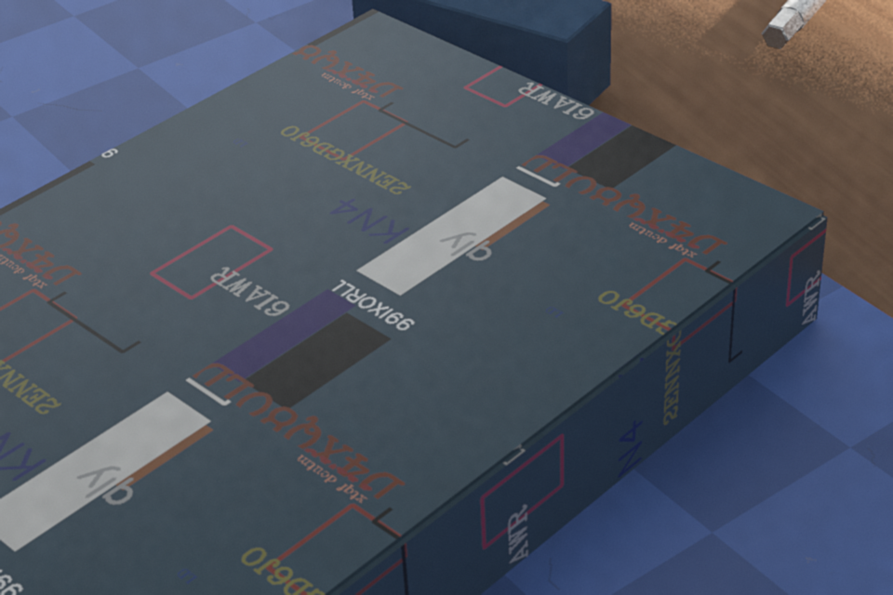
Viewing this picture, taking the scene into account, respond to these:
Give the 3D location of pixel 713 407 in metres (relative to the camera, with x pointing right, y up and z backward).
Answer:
(0.053, -0.022, -0.361)

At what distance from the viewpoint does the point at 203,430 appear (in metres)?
0.32

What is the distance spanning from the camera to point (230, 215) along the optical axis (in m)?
0.37

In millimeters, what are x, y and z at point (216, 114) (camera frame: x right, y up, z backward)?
(-51, 40, -404)

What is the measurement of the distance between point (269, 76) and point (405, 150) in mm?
45

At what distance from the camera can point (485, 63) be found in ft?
1.37

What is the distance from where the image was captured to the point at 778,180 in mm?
427

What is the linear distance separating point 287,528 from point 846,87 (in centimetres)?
22.0

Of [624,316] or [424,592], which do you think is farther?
[624,316]

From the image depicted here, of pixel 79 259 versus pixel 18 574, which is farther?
pixel 79 259

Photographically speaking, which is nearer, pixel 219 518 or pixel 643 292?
pixel 219 518

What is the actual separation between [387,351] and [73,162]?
138 mm

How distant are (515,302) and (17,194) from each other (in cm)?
14.5

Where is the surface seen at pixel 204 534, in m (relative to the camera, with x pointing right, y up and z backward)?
(-0.040, -0.039, -0.302)

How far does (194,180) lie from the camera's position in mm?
384

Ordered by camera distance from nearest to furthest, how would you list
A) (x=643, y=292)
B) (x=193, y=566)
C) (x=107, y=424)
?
(x=193, y=566), (x=107, y=424), (x=643, y=292)

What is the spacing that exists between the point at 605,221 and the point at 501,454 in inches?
2.78

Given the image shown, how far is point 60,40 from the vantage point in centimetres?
48.8

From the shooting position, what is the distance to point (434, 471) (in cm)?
31.1

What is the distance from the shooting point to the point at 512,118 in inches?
15.66

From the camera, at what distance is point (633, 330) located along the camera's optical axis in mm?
339

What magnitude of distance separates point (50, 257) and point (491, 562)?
111mm

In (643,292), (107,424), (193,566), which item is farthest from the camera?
(643,292)
